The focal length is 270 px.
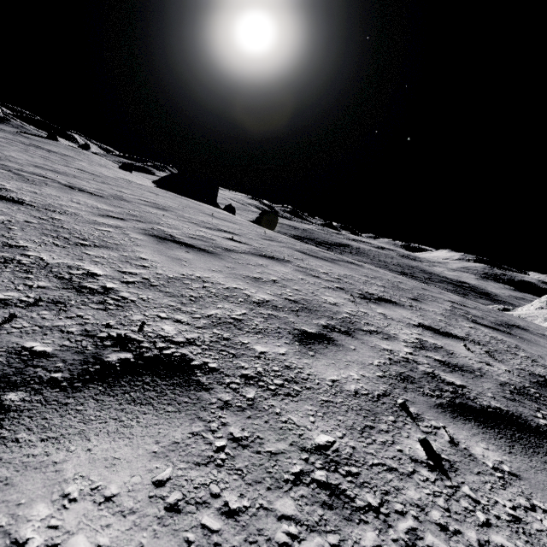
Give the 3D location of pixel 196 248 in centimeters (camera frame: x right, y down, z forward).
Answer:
(-118, -38, 417)

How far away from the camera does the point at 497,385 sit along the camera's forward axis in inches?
95.1

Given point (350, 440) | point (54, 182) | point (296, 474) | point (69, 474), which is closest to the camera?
point (69, 474)

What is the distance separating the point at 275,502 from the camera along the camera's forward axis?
36.4 inches

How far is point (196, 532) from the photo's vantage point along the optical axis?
0.78m

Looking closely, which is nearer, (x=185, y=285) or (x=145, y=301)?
(x=145, y=301)

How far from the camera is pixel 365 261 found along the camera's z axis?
2389 inches

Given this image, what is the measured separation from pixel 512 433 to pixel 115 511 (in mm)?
2214

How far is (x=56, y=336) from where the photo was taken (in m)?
1.40

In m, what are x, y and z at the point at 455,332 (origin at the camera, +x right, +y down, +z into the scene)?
(2.61, 0.84, 3.93)

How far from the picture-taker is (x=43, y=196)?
465cm

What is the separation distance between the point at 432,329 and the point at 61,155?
27414 millimetres

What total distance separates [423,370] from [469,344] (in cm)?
177

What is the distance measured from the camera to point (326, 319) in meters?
2.80

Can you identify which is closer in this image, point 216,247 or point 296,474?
point 296,474

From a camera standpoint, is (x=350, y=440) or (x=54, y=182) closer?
(x=350, y=440)

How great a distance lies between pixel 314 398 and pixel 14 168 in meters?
9.20

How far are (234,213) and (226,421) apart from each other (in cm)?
3199

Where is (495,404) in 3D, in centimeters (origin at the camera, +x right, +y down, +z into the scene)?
(166, 98, 205)

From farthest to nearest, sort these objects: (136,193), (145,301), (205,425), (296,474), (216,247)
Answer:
(136,193)
(216,247)
(145,301)
(205,425)
(296,474)

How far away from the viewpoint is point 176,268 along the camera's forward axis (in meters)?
2.98

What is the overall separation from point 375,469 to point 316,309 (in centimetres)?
189

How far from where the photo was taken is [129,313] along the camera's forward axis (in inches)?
71.7
